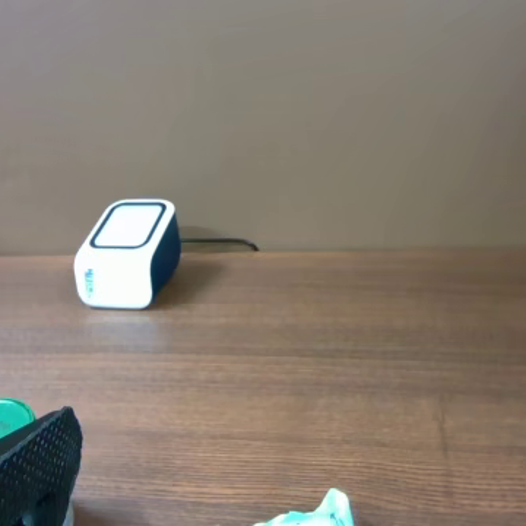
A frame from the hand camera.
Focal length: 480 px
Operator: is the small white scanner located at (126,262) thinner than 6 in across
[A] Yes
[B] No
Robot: [A] Yes
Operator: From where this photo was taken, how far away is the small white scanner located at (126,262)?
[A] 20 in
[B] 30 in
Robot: [A] 20 in
